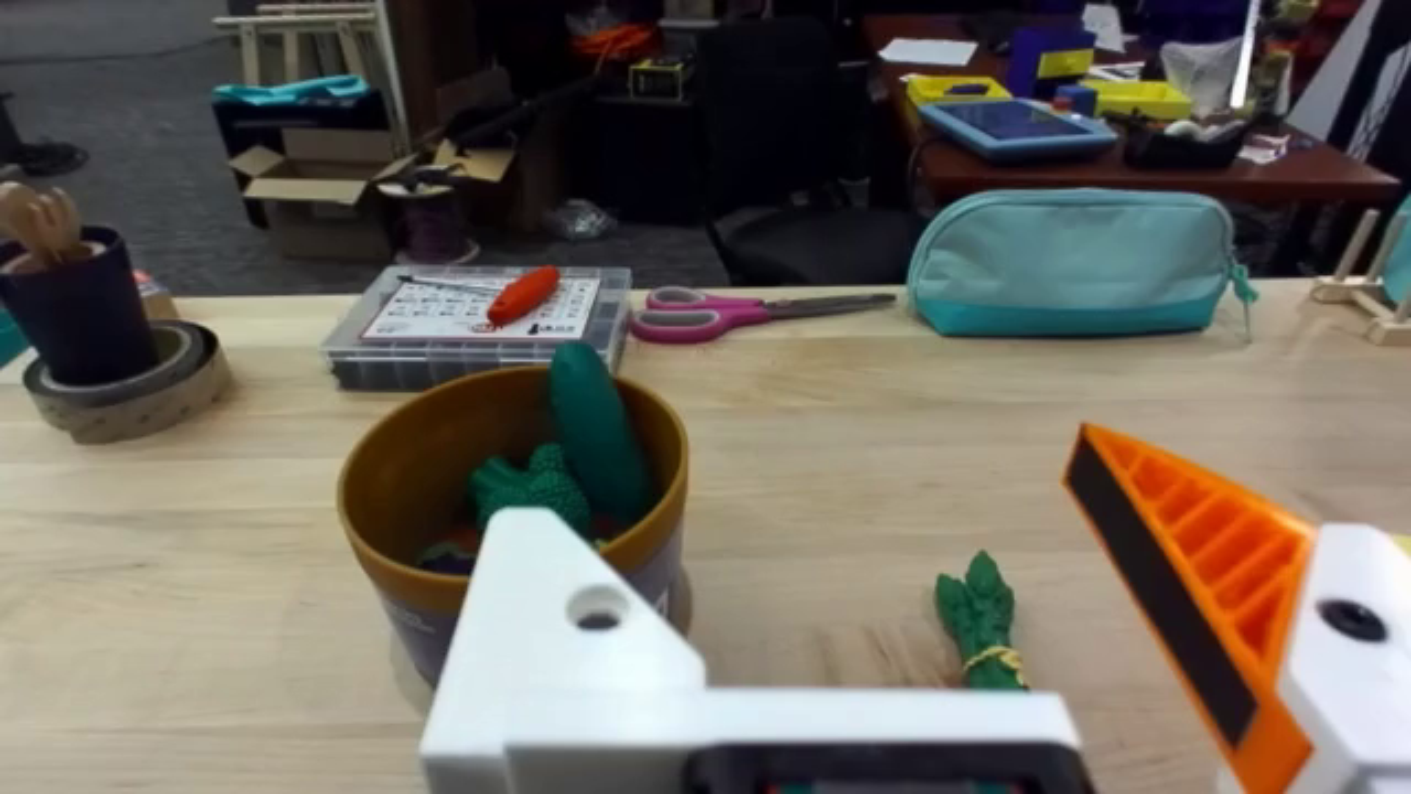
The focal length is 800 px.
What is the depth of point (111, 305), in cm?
49.7
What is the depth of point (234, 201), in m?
3.425
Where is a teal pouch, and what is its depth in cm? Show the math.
Location: (1041, 263)
Edge pixels: (911, 263), (1237, 263)
Size in the image = 1237 − 911 = 326 px
Actual size ≈ 24.1 cm
Distance from the camera = focal length × actual size ÷ size in the image = 800 × 24.1 ÷ 326 = 59.1 cm
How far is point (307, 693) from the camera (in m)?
0.345
